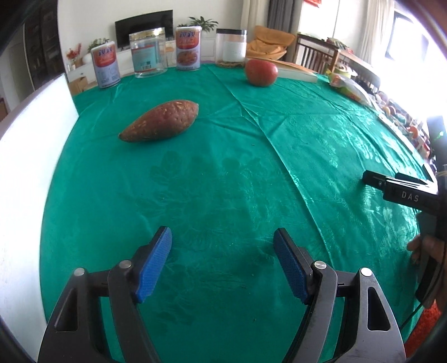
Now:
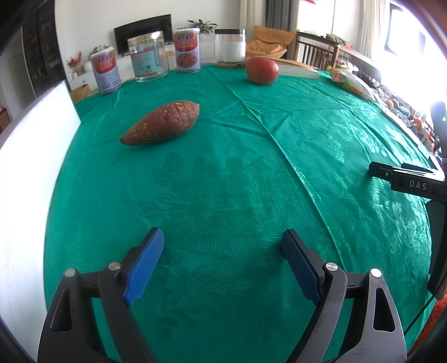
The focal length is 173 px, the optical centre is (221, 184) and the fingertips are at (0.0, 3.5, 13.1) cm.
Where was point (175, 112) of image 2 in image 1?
[175, 111]
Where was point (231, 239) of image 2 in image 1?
[226, 238]
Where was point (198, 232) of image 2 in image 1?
[194, 230]
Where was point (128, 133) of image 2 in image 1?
[127, 130]
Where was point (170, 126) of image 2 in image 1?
[169, 125]
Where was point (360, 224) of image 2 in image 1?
[351, 227]
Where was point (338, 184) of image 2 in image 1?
[330, 188]
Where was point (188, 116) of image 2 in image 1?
[188, 116]
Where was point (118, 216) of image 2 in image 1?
[116, 212]
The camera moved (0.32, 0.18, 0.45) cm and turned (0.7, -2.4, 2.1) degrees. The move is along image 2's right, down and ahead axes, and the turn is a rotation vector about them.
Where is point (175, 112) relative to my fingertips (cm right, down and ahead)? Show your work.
Same point in image 1: (175, 111)
Lens distortion: small
With the camera's turn undone = (175, 111) rotated by (-0.7, 2.4, -2.1) degrees = (180, 116)
Disparity in x = 180 - 175 = 5 px, too small to triangulate
Estimated depth ≈ 16.2 cm
Right of the camera ≈ -4.7 cm
Down from the camera ≈ -7.5 cm
From the fingertips = (right, down, depth) - fingertips = (-4.7, -7.5, 16.2) - (0.0, 3.5, 13.1) = (-4.7, -11.0, 3.1) cm
Between the fingers? no
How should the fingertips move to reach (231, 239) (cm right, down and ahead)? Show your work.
Same point in image 1: (226, 238)
Lens distortion: small
With the camera's turn undone = (226, 238) rotated by (-0.7, 2.4, -2.1) degrees = (235, 240)
Disparity in x = 235 - 231 = 4 px, too small to triangulate
Estimated depth ≈ 11.8 cm
Right of the camera = (x - centre x) · depth / focal length = (231 - 221) · 11.8 / 173 = 0.7 cm
Down from the camera = (y - centre y) · depth / focal length = (239 - 184) · 11.8 / 173 = 3.8 cm
From the fingertips = (right, down, depth) - fingertips = (0.7, 3.8, 11.8) - (0.0, 3.5, 13.1) = (0.7, 0.3, -1.3) cm
Between the fingers? yes
